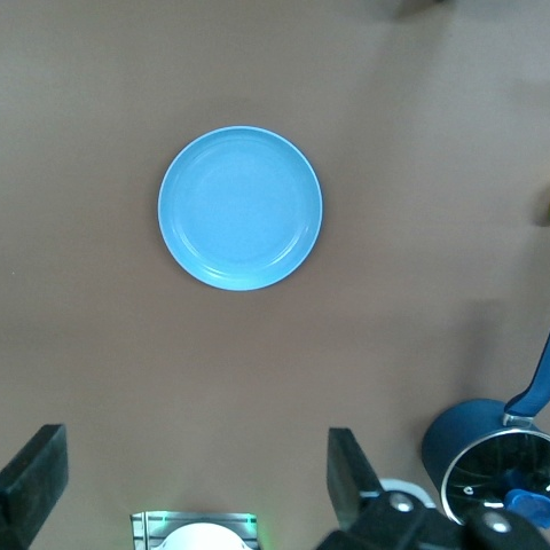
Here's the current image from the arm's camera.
Side to side, the width of the blue plate at 240,194 is about 20.0 cm.
